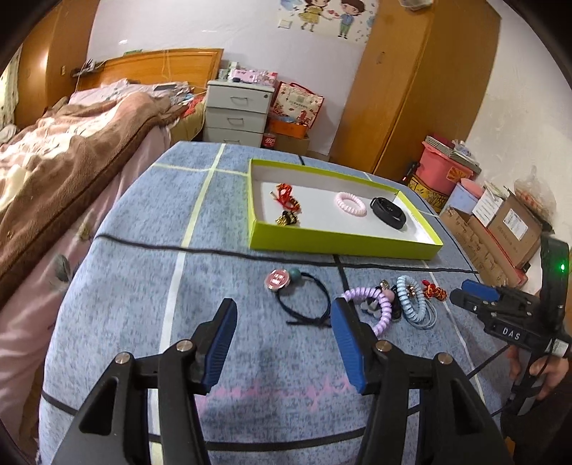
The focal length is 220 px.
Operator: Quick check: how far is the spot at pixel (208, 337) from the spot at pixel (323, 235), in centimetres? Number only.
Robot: 15.4
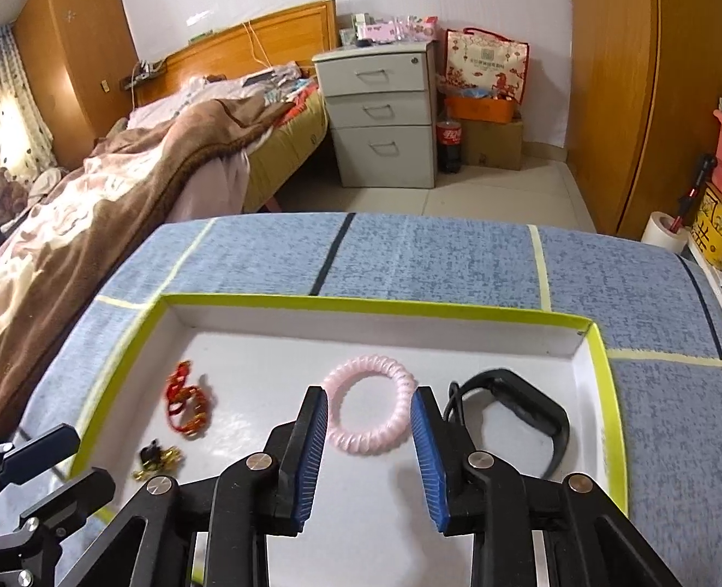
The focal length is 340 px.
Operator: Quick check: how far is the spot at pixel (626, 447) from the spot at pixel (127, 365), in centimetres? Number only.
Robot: 30.2
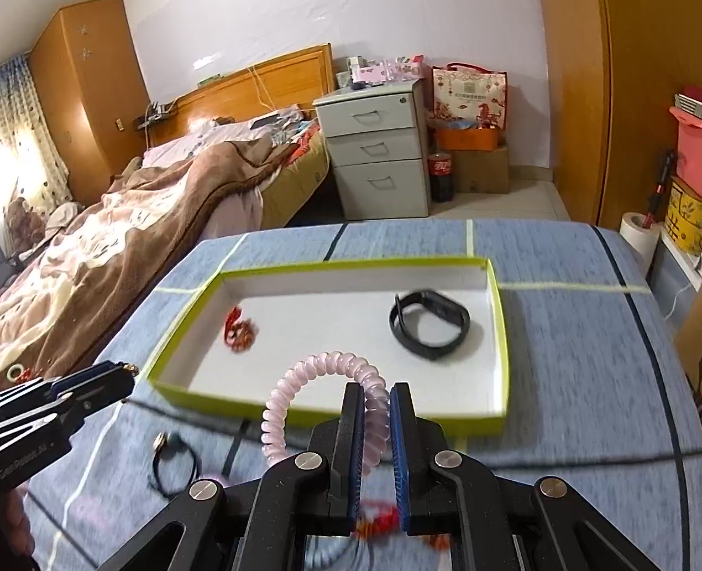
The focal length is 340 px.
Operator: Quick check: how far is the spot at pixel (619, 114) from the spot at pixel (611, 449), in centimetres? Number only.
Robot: 92.9
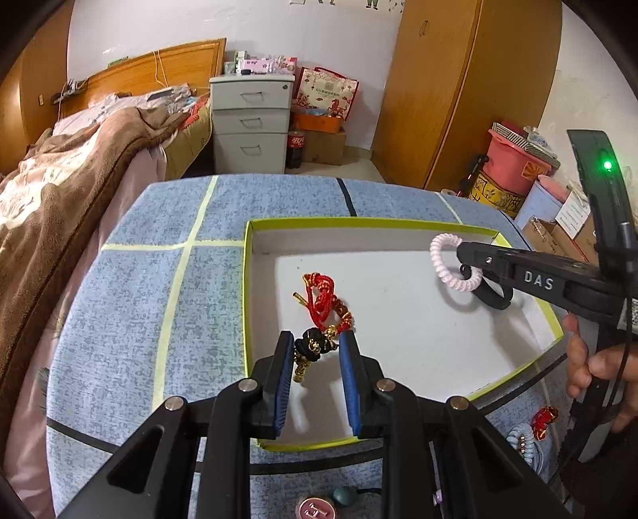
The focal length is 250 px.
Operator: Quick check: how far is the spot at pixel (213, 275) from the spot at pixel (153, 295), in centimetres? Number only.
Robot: 5.0
